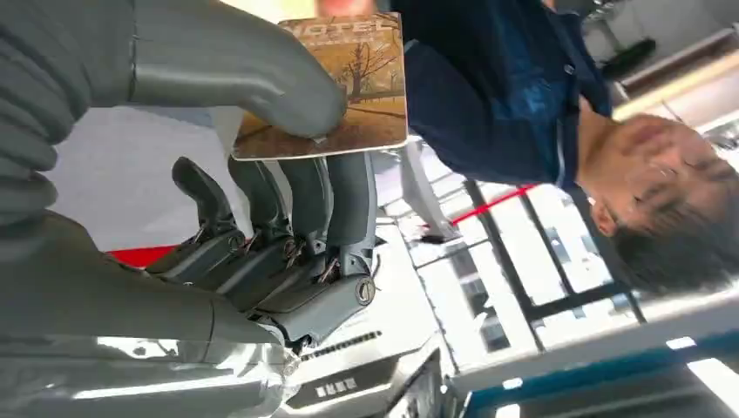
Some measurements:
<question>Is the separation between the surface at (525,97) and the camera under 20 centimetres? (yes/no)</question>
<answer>no</answer>
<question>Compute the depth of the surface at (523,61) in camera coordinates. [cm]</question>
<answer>Maybe 51.8 centimetres.</answer>
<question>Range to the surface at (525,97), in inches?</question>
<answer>20.7 inches.</answer>
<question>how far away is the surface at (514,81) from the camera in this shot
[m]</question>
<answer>Somewhere near 0.520 metres.</answer>
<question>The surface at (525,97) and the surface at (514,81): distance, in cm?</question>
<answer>I'd say 2.8 centimetres.</answer>
